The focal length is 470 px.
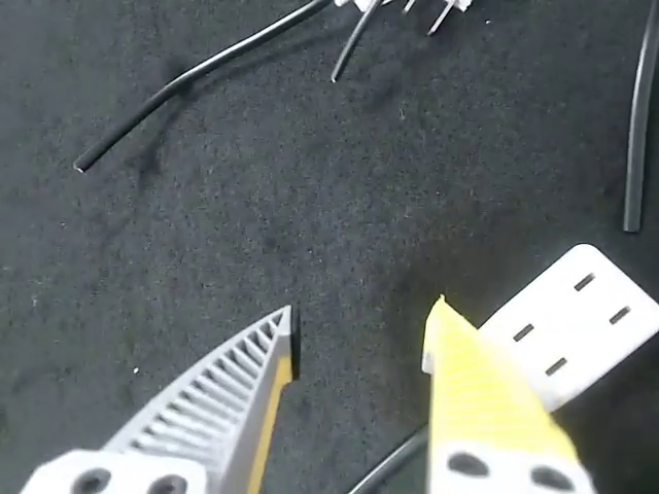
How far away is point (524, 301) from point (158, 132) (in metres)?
0.159

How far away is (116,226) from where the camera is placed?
0.664 feet

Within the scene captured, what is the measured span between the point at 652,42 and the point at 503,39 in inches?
1.86

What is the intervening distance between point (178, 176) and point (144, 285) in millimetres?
48

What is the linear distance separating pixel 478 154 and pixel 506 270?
0.135 feet

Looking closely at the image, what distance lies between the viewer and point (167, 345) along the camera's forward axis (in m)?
0.187

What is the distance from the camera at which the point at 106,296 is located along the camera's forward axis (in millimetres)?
199

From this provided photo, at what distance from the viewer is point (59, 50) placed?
227 mm

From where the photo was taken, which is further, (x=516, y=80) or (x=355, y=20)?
(x=355, y=20)

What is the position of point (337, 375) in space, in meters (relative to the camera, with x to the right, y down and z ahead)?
(0.007, 0.047, 0.166)

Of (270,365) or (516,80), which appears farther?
(516,80)

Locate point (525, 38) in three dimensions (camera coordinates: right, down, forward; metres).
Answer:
(0.073, -0.072, 0.166)

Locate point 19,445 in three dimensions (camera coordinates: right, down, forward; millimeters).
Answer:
(-130, 88, 202)

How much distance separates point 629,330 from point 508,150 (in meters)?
0.067

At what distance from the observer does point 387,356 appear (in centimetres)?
16.2

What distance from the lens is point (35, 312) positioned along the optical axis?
8.23 inches

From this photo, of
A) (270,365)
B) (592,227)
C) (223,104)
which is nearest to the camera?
(270,365)

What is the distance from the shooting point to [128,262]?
0.198 meters

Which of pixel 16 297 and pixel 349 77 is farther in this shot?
pixel 16 297

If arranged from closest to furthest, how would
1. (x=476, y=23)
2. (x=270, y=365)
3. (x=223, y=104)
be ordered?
1. (x=270, y=365)
2. (x=476, y=23)
3. (x=223, y=104)

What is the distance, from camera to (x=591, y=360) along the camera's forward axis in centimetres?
13.4

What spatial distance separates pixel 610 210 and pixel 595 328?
0.040 metres

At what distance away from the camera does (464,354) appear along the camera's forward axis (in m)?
0.098
